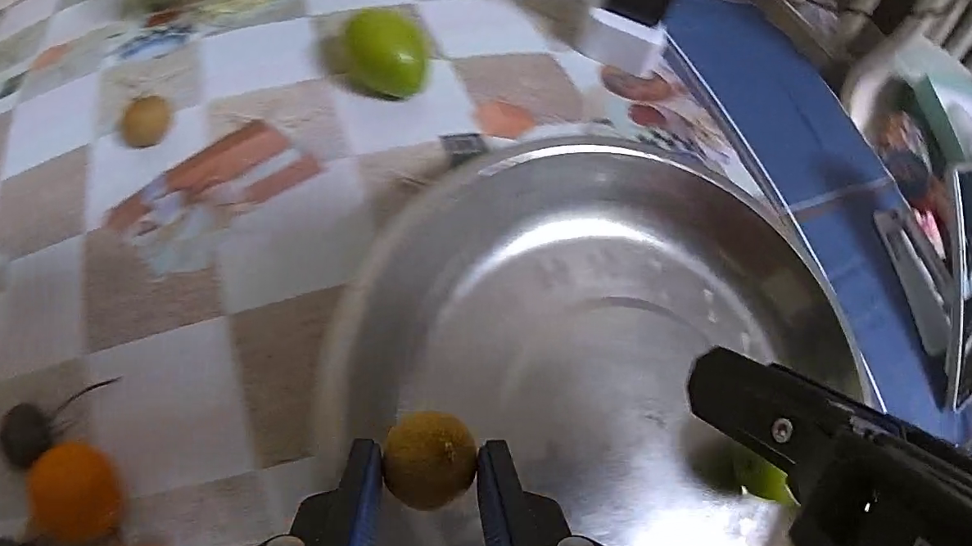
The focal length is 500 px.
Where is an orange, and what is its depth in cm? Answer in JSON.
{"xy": [75, 496], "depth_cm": 13.1}
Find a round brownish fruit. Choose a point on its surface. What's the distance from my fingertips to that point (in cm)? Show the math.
Where the fingertips would meet: pixel (422, 451), depth ≈ 13.1 cm
Round brownish fruit: pixel (430, 455), depth ≈ 12.3 cm
Ahead = object depth − fingertip depth = 12.3 − 13.1 = -0.8 cm
Right of the fingertips ≈ 0.2 cm
Down from the fingertips ≈ -0.1 cm
Total distance = √(ahead² + right² + down²) = √((-0.8)² + 0.2² + (-0.1)²) = 0.8 cm
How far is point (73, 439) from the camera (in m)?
0.163
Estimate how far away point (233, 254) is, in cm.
19.7
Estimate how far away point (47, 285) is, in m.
0.185
